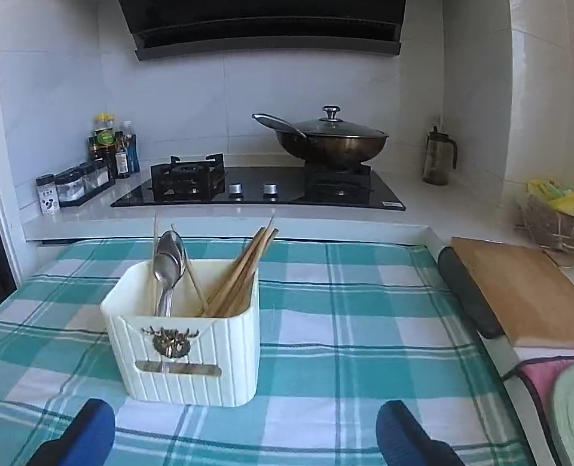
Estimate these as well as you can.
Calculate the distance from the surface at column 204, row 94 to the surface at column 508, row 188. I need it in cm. Estimated: 101.4cm.
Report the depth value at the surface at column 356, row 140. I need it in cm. 90.6cm, roughly.
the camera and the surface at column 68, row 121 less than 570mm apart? No
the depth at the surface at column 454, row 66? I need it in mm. I'd say 1059mm.
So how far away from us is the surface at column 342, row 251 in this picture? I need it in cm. That's 75.1cm.
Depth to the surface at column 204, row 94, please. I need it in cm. 124.0cm or so.
